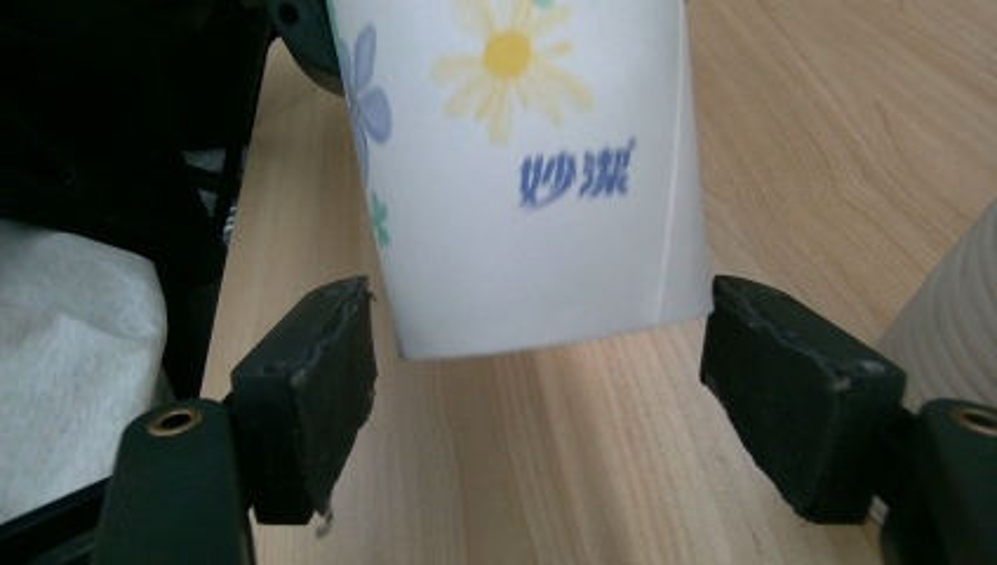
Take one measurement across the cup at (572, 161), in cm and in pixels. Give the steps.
True size: about 5.3 cm
Edge pixels: (364, 181), (694, 150)
Size in pixels = sqrt((694 - 364)^2 + (181 - 150)^2) = 331 px
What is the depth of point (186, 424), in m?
0.064
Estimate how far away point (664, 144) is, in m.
0.077
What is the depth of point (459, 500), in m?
0.184
